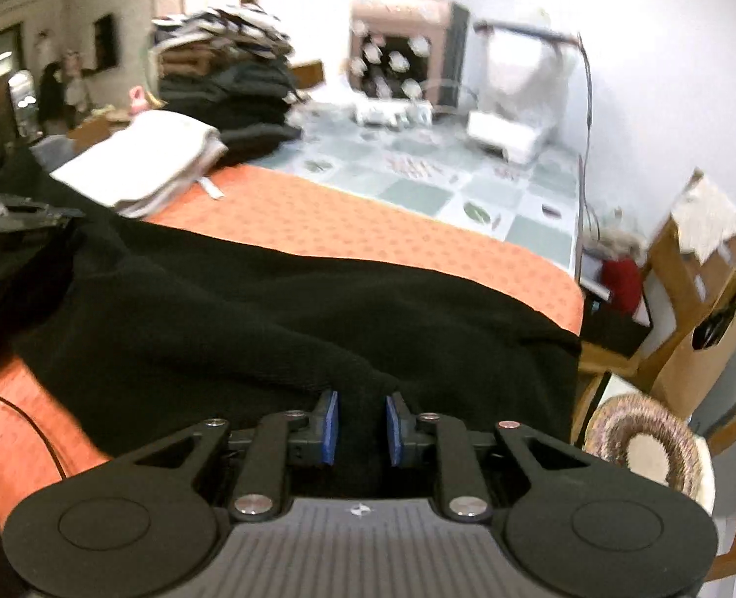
<question>If you measured from the camera, would point column 538, row 329 or point column 457, row 217 be closer?</question>
<answer>point column 538, row 329</answer>
<question>What distance is point column 539, row 296 from the camera at (centimeters)?</question>
<answer>38.4 cm</answer>
<question>What distance is point column 557, row 281 from the camera at (centimeters)?</question>
<answer>40.4 cm</answer>
<question>Point column 234, row 129 is how far from the camera (centimeters)?</question>
<answer>58.4 cm</answer>
<question>How far does the camera sit from point column 251, row 166 (centimeters)?</question>
<answer>60.5 cm</answer>
<question>distance from point column 538, row 329 to point column 234, row 129 (centimeters)?</question>
<answer>58.9 cm</answer>
<question>Camera distance of point column 161, row 118 (centimeters)?</question>
<answer>53.0 cm</answer>
<question>Based on this photo, what's the distance between point column 457, row 217 and point column 251, row 166 (centimeters)?</question>
<answer>36.9 cm</answer>
